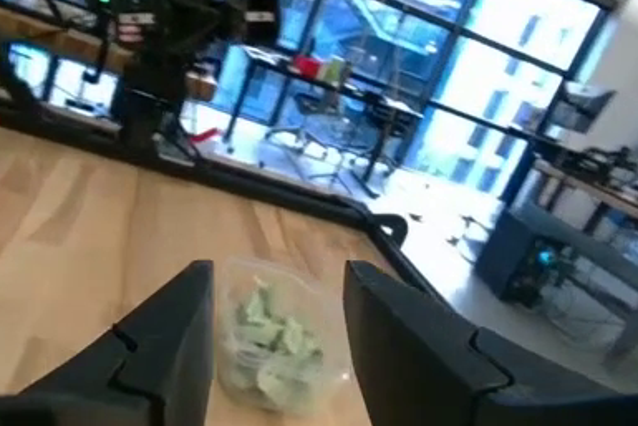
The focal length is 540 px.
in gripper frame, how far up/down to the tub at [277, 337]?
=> It's 181 mm down in the gripper's frame.
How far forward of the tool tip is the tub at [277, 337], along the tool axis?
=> About 243 mm along the axis.
